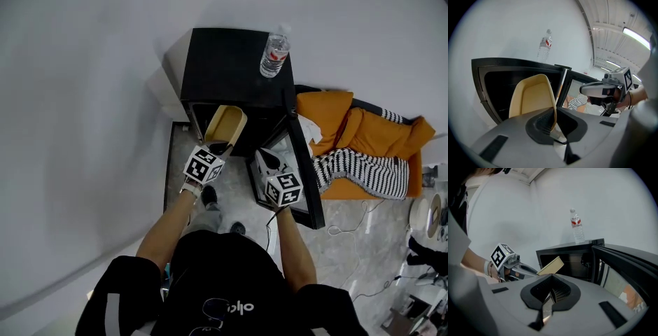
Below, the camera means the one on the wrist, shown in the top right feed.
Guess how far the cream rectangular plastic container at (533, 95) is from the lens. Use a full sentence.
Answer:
The range from the camera to the cream rectangular plastic container at (533, 95) is 6.2 inches.
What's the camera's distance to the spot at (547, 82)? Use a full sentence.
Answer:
In this image, the depth of the spot at (547, 82) is roughly 5.5 inches.
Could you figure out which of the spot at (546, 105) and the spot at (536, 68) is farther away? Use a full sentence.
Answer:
Of the spot at (546, 105) and the spot at (536, 68), the more distant from the viewpoint is the spot at (536, 68).
